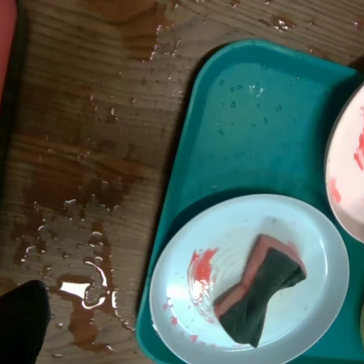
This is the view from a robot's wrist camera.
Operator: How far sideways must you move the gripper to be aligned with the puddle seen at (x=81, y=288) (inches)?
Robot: Just about 4.4 inches to the left.
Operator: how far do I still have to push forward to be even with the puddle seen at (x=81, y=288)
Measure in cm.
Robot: Looks like 14.9 centimeters.
